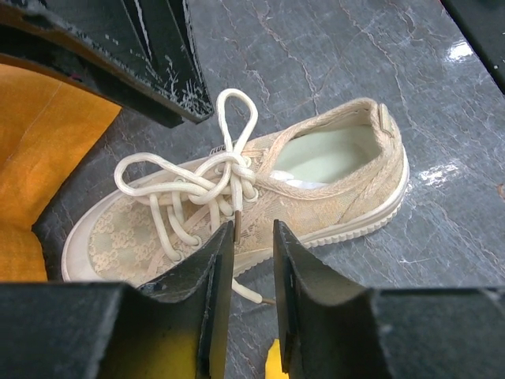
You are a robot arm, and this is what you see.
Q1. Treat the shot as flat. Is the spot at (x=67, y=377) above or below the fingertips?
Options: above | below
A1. below

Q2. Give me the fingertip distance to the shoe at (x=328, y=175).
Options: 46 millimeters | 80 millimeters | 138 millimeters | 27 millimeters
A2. 80 millimeters

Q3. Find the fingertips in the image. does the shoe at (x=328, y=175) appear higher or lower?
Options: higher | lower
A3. higher

